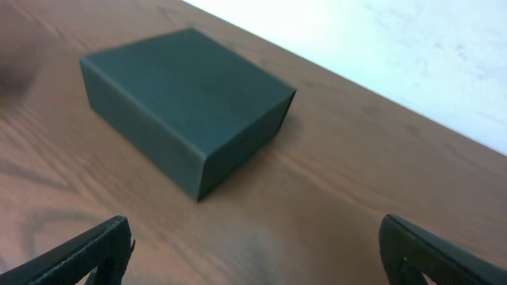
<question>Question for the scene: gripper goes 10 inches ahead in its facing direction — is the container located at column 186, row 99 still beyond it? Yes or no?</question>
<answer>No</answer>
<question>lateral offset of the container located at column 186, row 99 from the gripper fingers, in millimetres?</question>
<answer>left by 72</answer>
